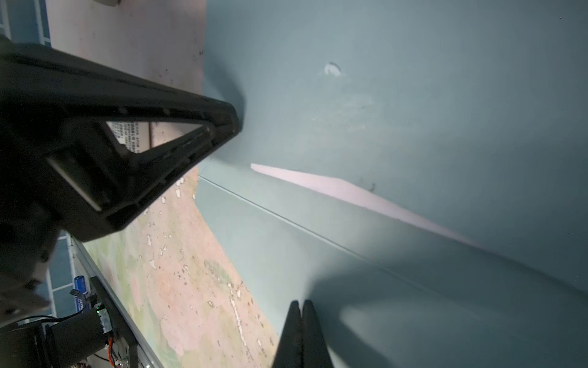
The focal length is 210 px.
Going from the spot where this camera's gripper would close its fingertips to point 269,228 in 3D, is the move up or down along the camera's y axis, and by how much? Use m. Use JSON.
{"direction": "up", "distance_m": 0.032}

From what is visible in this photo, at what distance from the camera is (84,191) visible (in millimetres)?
83

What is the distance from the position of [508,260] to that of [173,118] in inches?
5.18

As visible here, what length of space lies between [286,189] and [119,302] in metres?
0.394

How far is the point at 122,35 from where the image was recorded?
0.197 m

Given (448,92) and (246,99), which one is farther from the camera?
(246,99)

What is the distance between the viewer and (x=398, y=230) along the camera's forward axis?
76 millimetres

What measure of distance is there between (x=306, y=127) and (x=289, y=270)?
0.222 ft

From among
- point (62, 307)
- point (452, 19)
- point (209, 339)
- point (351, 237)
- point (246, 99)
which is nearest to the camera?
point (452, 19)

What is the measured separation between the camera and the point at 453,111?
0.207 feet

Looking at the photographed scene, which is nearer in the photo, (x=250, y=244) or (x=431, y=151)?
(x=431, y=151)

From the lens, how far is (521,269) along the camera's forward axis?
6.0cm

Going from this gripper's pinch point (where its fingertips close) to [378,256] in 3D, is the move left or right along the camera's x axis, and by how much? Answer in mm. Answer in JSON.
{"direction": "right", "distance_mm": 32}

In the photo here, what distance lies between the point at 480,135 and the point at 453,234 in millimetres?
30

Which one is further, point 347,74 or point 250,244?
point 250,244

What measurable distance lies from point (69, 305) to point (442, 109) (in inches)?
33.33

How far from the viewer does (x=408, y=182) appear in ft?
0.233

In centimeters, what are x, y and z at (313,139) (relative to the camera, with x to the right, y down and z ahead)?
(0.6, -2.1, 8.8)

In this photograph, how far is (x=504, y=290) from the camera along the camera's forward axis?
63mm

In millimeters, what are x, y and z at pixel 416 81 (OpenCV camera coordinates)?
(38, -33, 67)

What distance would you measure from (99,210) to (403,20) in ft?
0.444

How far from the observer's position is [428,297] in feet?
0.244

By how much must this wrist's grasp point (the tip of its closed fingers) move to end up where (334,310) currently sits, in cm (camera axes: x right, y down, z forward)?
(1.7, 0.1, 0.2)

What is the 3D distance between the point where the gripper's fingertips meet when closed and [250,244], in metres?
0.047

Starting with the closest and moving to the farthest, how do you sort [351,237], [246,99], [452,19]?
[452,19], [351,237], [246,99]

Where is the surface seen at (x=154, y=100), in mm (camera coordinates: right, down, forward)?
(-59, -35, 84)

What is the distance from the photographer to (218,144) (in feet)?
0.362
